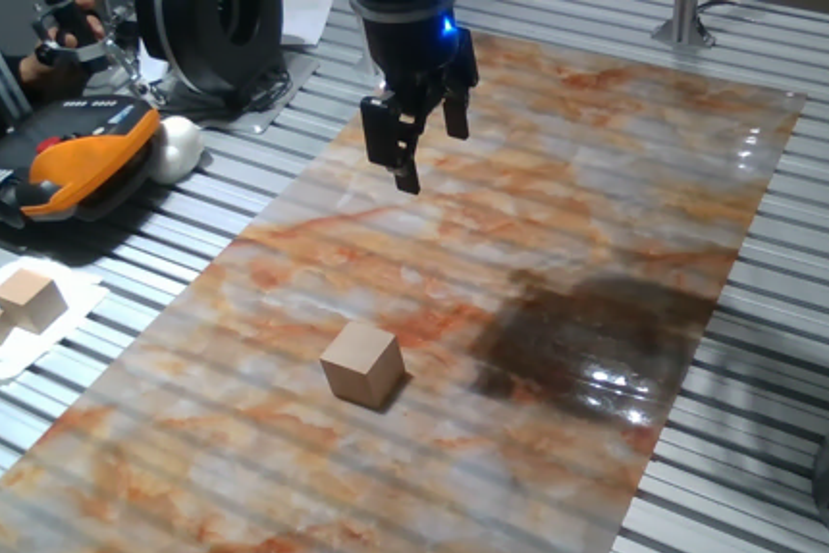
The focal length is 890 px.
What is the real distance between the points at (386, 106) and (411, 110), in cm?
4.1
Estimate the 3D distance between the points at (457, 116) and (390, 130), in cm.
12.5
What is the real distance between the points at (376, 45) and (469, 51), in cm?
11.3
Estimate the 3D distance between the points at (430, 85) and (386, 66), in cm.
4.3
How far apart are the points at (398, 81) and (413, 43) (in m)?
0.04
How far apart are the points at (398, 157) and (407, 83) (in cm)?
6.1
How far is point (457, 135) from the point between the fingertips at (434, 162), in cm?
4.4
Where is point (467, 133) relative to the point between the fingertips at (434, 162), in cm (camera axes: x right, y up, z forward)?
2.9, 3.1, 1.7
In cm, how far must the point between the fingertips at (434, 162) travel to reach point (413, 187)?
5.0
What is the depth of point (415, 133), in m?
0.76
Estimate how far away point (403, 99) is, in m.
0.74
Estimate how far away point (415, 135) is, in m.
0.77
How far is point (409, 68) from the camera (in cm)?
72.4
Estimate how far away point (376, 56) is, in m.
0.73
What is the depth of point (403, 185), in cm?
79.3
